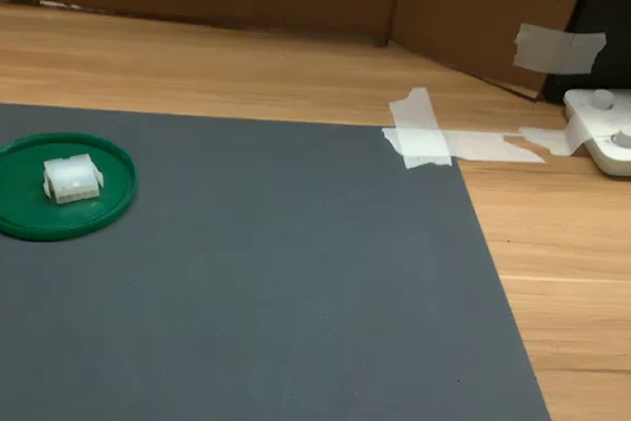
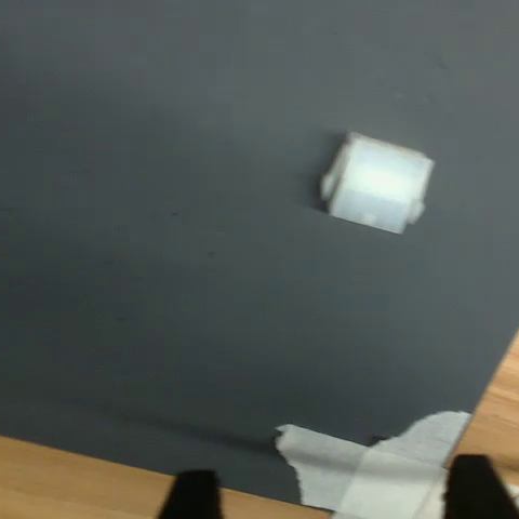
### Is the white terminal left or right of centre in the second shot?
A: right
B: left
A: right

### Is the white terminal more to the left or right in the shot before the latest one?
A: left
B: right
A: left

